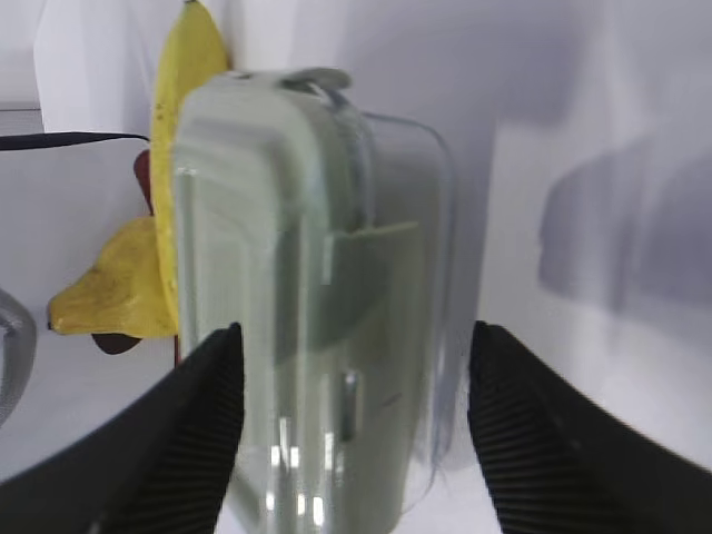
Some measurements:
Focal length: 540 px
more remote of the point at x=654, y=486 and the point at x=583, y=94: point at x=583, y=94
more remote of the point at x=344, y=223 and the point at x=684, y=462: point at x=344, y=223
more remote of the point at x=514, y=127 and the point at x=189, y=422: point at x=514, y=127
